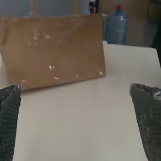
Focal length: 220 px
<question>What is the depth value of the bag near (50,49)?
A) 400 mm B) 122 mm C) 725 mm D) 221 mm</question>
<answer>A</answer>
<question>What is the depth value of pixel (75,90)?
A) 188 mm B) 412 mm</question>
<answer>B</answer>
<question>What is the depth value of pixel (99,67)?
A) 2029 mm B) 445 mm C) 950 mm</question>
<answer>B</answer>
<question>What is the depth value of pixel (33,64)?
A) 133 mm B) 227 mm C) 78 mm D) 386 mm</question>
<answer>D</answer>
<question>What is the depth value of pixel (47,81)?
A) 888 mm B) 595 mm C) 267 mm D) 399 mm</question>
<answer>D</answer>
